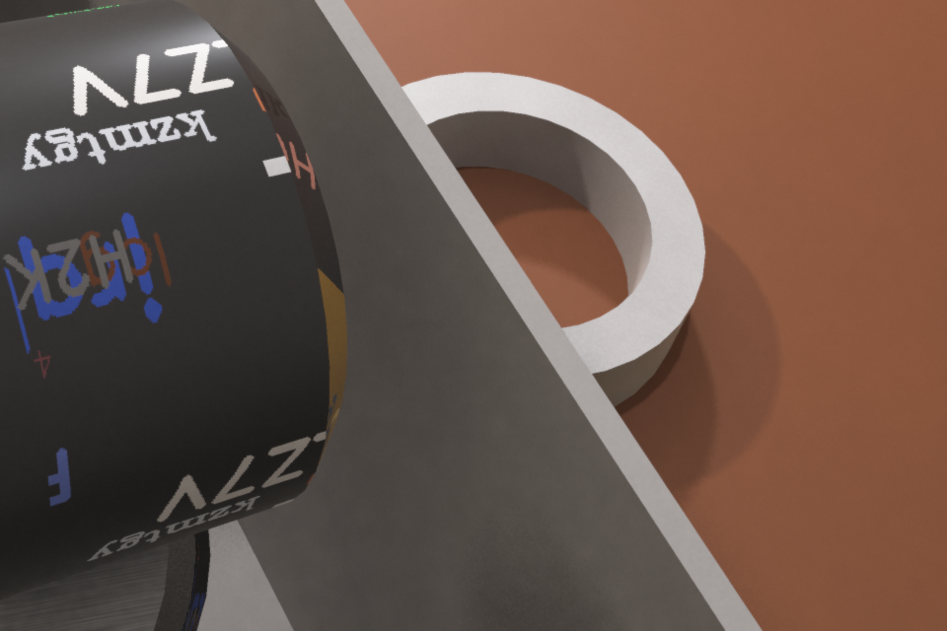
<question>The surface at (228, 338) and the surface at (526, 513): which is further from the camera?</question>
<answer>The surface at (526, 513).</answer>
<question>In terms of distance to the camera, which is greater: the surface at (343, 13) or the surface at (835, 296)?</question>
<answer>The surface at (835, 296).</answer>
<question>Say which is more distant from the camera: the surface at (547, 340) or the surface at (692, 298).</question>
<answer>The surface at (692, 298).</answer>
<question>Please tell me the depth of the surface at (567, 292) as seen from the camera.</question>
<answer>45.0 centimeters.</answer>
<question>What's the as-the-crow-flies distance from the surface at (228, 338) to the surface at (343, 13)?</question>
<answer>7.2 centimeters.</answer>
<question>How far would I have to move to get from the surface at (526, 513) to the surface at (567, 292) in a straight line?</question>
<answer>21.2 centimeters.</answer>
